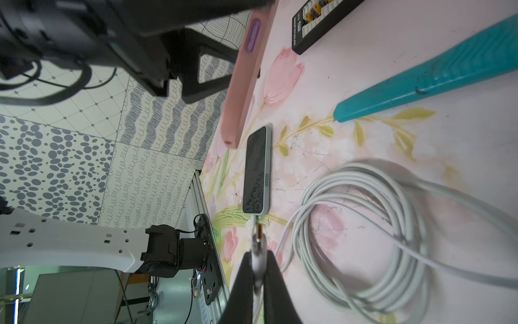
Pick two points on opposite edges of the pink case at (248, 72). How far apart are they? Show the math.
True span ≈ 1.3 cm
Edge pixels: (234, 68), (257, 75)
Span in the image = √((257 - 234)² + (75 - 68)²) = 24 px
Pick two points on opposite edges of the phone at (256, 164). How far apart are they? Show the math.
True span ≈ 14.7 cm
Edge pixels: (255, 215), (258, 129)
Span in the image = √((258 - 255)² + (215 - 129)²) = 86 px
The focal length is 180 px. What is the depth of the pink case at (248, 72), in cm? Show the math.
Distance = focal length · true span / span in the image = 180 · 1.3 / 24 = 9.8 cm
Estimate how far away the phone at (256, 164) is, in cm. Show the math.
Distance = focal length · true span / span in the image = 180 · 14.7 / 86 = 30.8 cm
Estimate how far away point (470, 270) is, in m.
0.120
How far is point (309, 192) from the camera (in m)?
0.222
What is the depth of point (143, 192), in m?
0.652
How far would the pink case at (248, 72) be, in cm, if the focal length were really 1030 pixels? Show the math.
Distance = focal length · true span / span in the image = 1030 · 1.3 / 24 = 55.8 cm
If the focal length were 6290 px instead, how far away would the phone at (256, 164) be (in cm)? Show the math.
Distance = focal length · true span / span in the image = 6290 · 14.7 / 86 = 1075.2 cm
